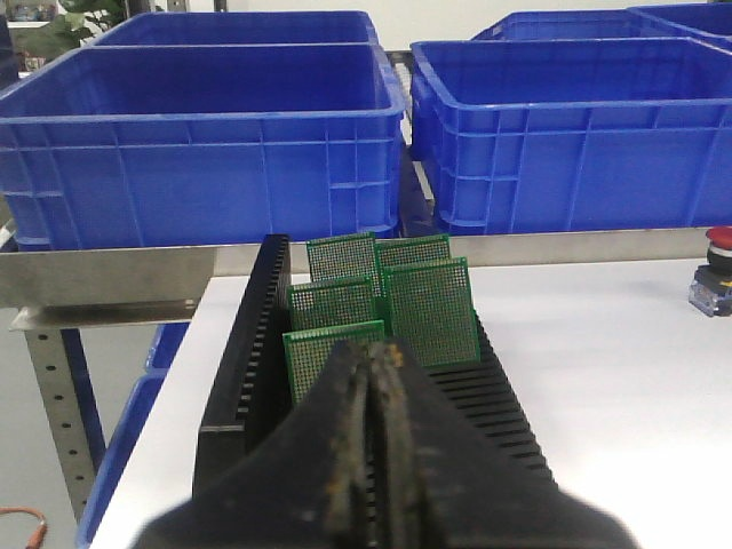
The depth of the rack seen at (246, 378) is 28.9 centimetres.
For pixel (273, 471) versus pixel (556, 42), the deeper object is pixel (556, 42).
Pixel (501, 193) sits 60.8 centimetres from the camera.
The scene depth at pixel (546, 381) is 43.7 centimetres.
Pixel (367, 352) and pixel (508, 244) sit about 53.2 centimetres from each other.
Measured from the camera, pixel (367, 352) is 12.0 centimetres away.
The actual distance between pixel (556, 42) and the rack seen at (246, 378) is close to 73.6 centimetres.
